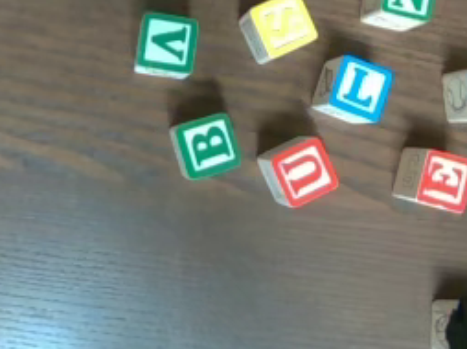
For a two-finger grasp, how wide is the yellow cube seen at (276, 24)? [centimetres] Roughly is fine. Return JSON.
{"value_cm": 4}
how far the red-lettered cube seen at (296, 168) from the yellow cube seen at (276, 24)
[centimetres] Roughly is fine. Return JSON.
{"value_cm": 8}
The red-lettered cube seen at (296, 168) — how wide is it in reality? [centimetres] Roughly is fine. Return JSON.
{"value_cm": 4}
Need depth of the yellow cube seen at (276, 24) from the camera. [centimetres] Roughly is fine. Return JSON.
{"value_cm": 33}
